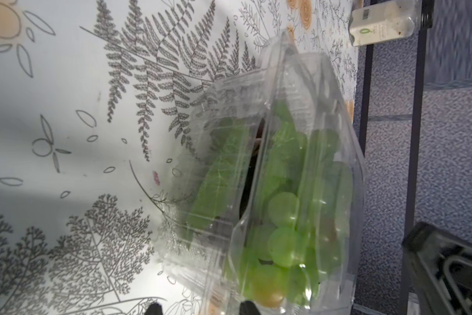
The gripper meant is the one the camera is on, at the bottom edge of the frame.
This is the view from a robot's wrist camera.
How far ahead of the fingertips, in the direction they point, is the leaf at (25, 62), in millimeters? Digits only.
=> 38
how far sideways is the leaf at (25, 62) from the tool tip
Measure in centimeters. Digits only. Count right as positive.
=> -6.2
